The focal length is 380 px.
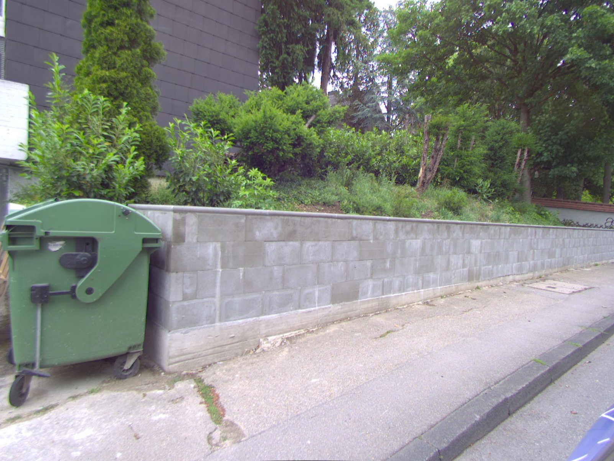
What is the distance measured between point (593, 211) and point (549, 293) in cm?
1696

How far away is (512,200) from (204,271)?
14.4 metres

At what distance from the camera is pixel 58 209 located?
270cm

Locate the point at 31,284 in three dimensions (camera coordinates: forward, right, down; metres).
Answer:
(2.70, -1.94, 0.37)

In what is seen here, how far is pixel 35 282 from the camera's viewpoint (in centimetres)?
271

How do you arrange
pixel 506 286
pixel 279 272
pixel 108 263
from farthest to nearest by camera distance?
1. pixel 506 286
2. pixel 279 272
3. pixel 108 263

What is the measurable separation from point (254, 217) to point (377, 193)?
493 centimetres

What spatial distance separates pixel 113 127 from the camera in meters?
4.66

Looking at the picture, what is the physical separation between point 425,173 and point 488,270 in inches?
154

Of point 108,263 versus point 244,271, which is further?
point 244,271

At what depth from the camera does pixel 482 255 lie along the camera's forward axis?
7149 mm

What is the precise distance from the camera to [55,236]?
275cm

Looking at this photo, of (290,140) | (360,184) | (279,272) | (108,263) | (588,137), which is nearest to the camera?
(108,263)

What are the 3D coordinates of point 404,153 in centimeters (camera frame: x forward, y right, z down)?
(1185, 305, -233)

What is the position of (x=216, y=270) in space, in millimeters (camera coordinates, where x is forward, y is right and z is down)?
(3582, -851, 362)

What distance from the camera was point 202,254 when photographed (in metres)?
3.51

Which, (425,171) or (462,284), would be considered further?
(425,171)

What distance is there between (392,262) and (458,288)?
196 cm

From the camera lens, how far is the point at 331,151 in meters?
9.40

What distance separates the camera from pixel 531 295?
669 cm

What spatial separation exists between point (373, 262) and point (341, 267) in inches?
25.0

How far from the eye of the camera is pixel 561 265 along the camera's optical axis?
402 inches
